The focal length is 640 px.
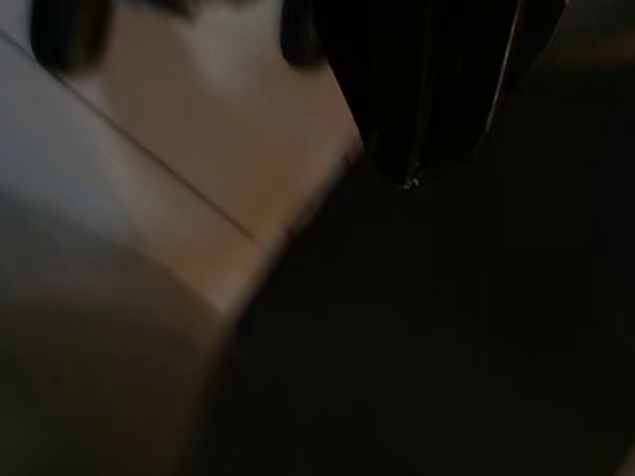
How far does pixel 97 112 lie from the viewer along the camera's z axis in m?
0.629

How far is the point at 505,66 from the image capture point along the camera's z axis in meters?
0.080

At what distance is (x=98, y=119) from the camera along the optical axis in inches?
24.85

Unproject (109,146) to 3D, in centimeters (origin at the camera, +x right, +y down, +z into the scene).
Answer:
(-20.5, -9.0, 64.4)

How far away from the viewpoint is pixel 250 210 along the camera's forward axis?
732mm

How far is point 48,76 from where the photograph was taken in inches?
23.51

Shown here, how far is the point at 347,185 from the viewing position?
2.483 feet

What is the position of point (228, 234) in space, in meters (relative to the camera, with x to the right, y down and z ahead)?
(-0.099, -0.003, 0.723)

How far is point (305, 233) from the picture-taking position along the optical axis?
0.750m

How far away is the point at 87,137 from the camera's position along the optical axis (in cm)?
63.1

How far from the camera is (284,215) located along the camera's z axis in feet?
2.457

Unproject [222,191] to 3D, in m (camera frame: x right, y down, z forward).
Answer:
(-0.105, -0.051, 0.713)
